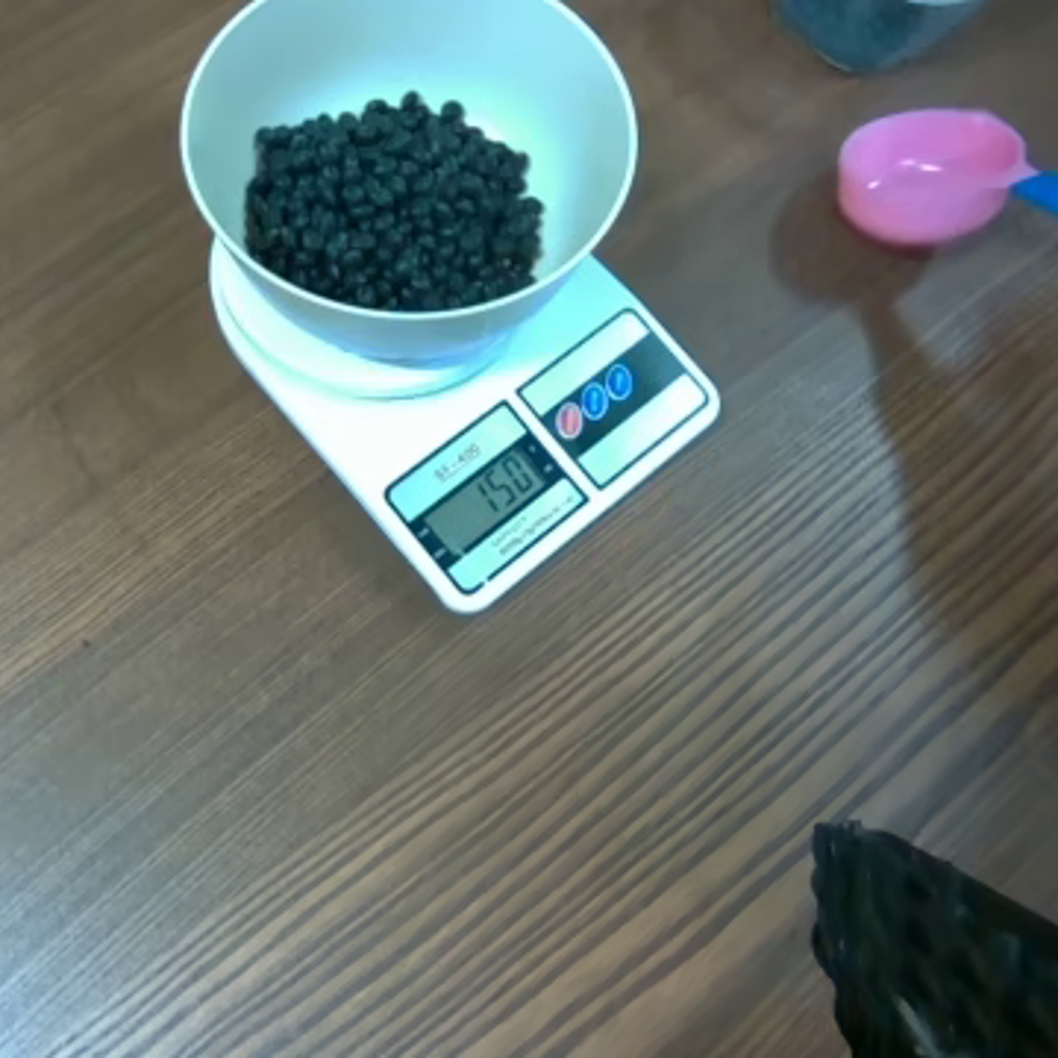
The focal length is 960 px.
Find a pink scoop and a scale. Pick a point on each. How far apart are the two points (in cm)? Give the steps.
Pink scoop: at (936, 163), depth ~ 43.0 cm
Scale: at (486, 451), depth ~ 39.4 cm
Difference in the image plane ~ 24.8 cm
Depth difference = 43.0 - 39.4 = 3.6 cm
Straight-line distance = sqrt(difference in the image plane**2 + depth difference**2) = sqrt(24.8**2 + 3.6**2) = 25.1 cm
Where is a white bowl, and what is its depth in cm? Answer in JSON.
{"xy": [310, 57], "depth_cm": 39.2}
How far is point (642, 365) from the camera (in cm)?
40.9
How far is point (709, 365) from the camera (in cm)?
43.2
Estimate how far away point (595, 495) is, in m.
0.394
